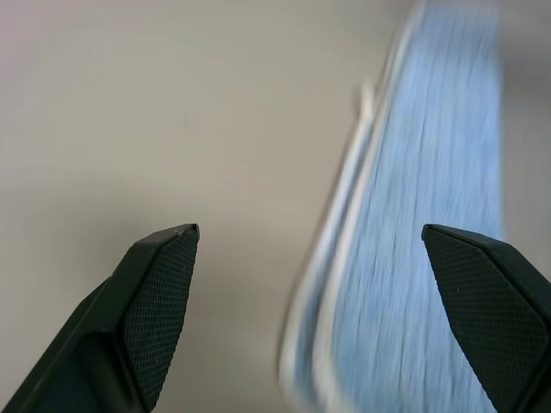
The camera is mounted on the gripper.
distance from camera to the point at x=446, y=260 ... 9.2 centimeters.
line length the point at x=185, y=301 to the point at x=155, y=295 ... 2.2 centimeters.
excess range of the point at x=185, y=301 relative to the point at x=523, y=318 ... 3.0 centimeters.
straight-line distance the point at x=170, y=249 to the point at x=127, y=351 ... 2.6 centimeters.
farther item, the point at x=127, y=351 vs the point at x=170, y=249 ... The point at x=170, y=249.
measured distance the point at x=489, y=289 to the point at x=523, y=318 ... 1.0 centimeters.
